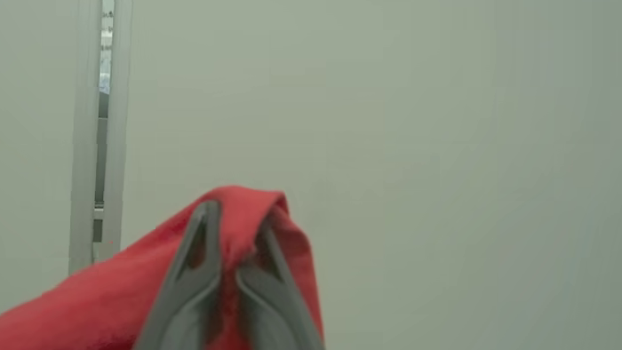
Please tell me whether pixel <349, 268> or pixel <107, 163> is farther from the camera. pixel <349, 268>
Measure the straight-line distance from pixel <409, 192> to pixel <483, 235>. about 6.0 inches
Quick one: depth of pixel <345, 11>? about 29.7 inches
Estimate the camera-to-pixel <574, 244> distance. about 34.1 inches
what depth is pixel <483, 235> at about 32.7 inches
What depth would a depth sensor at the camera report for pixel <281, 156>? about 29.2 inches
